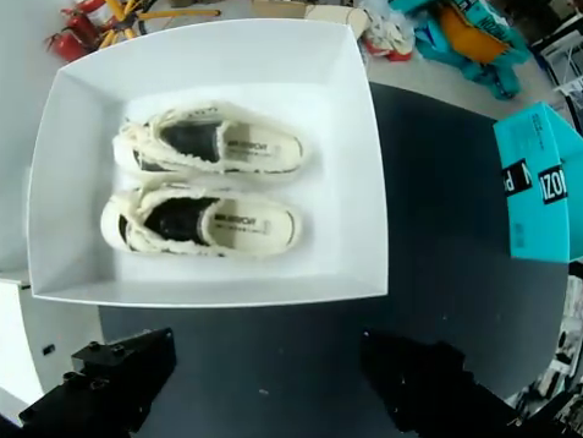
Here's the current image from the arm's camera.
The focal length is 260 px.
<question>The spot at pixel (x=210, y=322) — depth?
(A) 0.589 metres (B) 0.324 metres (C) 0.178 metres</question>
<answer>B</answer>
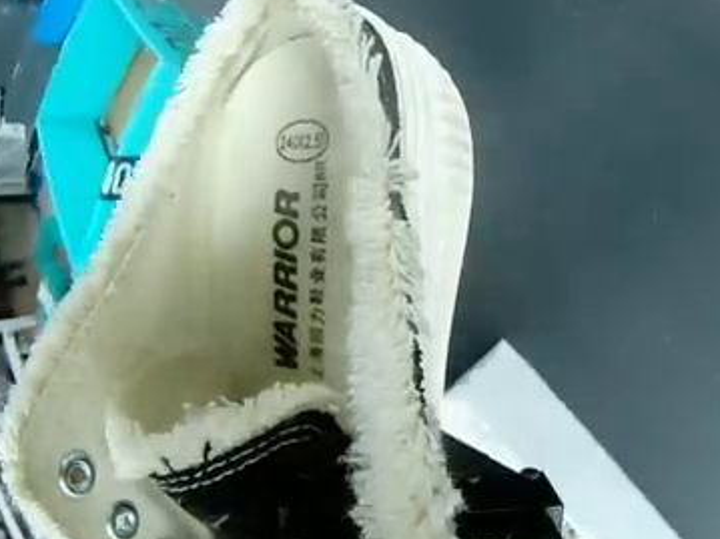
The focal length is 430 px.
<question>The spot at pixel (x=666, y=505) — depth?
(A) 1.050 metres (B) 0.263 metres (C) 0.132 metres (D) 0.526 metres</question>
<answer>B</answer>
